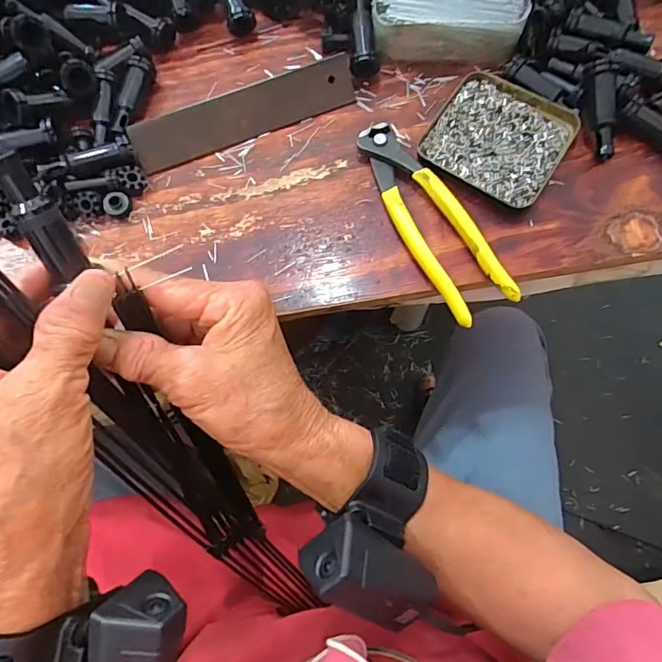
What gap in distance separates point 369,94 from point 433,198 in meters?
0.111

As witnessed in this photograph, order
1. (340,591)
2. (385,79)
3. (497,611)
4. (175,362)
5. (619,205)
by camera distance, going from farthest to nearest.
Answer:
1. (385,79)
2. (619,205)
3. (497,611)
4. (175,362)
5. (340,591)

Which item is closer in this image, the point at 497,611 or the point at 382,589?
the point at 382,589

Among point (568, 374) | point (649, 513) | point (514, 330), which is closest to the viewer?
point (514, 330)

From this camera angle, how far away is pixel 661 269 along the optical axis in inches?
14.90

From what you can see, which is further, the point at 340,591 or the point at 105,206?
the point at 105,206

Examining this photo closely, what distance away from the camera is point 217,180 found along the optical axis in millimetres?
375

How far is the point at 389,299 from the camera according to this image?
0.349m

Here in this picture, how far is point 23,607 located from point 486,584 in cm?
21.4

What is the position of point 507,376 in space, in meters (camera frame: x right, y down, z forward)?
(0.184, 0.048, 0.507)

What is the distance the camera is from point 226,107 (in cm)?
37.0

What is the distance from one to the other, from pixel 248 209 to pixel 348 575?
10.32 inches

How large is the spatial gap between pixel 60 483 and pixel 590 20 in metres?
0.467

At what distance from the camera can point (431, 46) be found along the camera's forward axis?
1.261 feet

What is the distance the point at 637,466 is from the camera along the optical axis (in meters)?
0.930

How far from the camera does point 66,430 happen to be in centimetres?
19.3

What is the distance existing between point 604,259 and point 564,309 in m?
0.808

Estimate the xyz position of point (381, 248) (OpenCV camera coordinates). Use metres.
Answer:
(0.037, -0.060, 0.356)

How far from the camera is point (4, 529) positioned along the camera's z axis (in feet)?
0.585

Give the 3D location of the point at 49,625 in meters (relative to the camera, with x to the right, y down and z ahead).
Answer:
(-0.113, 0.118, 0.196)

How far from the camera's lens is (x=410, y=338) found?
1055mm

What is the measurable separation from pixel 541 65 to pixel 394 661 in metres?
0.430

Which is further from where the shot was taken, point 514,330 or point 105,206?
point 514,330
